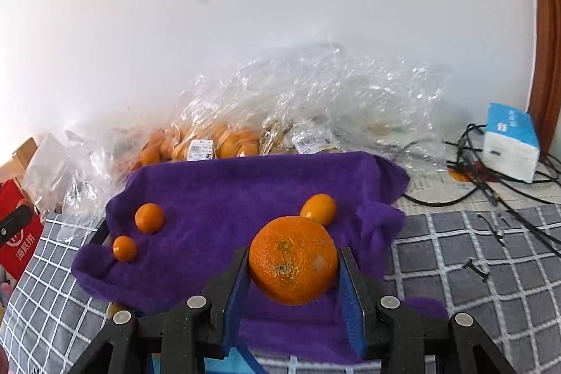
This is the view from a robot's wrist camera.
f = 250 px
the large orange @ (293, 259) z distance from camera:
9.9 centimetres
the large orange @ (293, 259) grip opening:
3.7 centimetres
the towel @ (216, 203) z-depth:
30.6 centimetres
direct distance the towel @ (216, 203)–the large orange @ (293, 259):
22.9 centimetres
